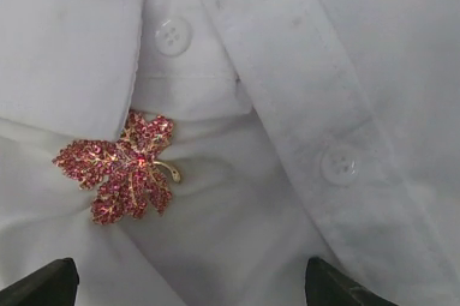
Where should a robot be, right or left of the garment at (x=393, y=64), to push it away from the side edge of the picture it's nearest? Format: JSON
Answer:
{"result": "right"}
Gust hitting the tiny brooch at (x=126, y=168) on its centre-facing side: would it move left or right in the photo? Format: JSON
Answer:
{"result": "left"}
